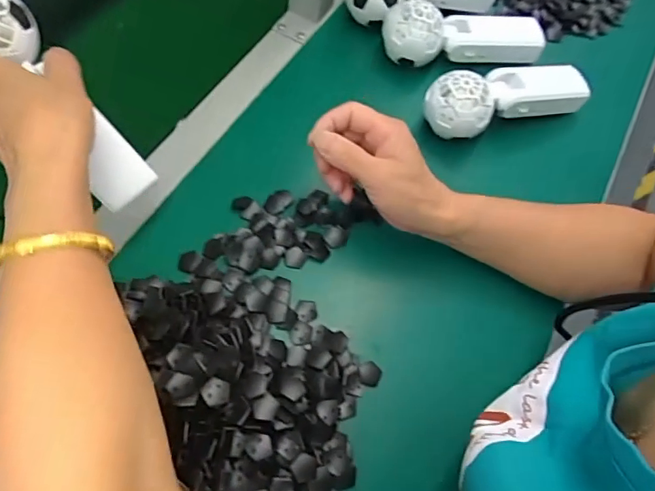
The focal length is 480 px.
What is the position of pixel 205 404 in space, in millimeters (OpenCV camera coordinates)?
(-82, 108, 327)

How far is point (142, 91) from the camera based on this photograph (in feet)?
2.121

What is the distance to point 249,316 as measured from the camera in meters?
0.384

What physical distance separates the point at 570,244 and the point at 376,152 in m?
0.170

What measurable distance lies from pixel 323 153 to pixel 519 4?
38.9cm

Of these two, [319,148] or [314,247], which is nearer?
[319,148]

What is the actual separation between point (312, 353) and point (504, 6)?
0.485 metres

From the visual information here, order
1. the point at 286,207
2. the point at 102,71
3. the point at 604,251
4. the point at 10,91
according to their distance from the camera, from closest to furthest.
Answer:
1. the point at 10,91
2. the point at 604,251
3. the point at 286,207
4. the point at 102,71

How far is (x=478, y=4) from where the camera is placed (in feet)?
1.832

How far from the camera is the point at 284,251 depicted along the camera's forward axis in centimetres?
41.3

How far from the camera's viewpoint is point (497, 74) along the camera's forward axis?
0.470m

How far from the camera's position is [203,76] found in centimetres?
64.1

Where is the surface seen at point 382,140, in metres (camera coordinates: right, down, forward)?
(0.042, -0.080, 0.369)

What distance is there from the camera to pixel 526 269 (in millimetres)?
394

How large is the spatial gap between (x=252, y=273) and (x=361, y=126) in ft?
0.487

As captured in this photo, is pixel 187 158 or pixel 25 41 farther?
pixel 187 158

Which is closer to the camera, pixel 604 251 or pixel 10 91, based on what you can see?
pixel 10 91

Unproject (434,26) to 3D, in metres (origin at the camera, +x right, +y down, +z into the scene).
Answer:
(0.108, -0.223, 0.491)

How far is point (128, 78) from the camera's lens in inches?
24.68

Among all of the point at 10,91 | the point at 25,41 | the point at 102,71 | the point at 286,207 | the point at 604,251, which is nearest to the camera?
the point at 10,91

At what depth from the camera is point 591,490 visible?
208 mm

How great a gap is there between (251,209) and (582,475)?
309 mm

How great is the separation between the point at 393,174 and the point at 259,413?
19.7 cm
